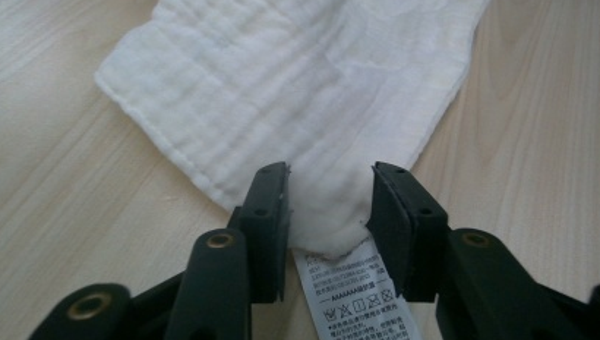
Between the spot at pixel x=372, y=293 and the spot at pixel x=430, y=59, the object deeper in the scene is the spot at pixel x=430, y=59.
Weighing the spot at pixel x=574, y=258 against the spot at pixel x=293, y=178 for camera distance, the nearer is the spot at pixel x=293, y=178.
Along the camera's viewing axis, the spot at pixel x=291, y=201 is 10 cm out.
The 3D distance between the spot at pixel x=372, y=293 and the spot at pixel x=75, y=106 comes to 13 cm.
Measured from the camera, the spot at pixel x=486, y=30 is 18 cm away.
